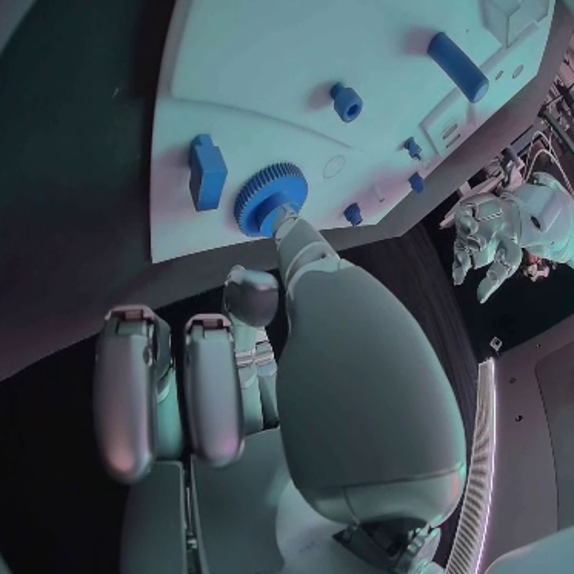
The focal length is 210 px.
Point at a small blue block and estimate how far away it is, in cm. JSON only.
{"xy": [210, 168], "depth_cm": 7.6}
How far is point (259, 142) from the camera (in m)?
0.105
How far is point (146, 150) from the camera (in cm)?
7.7
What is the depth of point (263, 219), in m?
0.138
